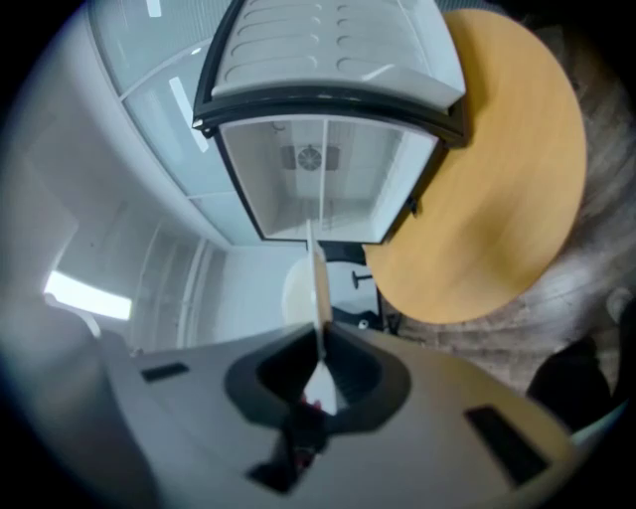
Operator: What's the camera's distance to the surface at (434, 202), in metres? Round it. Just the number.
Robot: 0.28
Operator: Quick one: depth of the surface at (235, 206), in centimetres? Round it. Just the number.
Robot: 136
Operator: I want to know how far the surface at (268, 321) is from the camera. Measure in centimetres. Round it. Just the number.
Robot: 184
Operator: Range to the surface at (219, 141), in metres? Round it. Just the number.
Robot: 0.22
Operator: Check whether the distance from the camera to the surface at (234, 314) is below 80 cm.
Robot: no
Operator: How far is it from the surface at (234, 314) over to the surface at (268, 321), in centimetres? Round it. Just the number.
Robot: 54
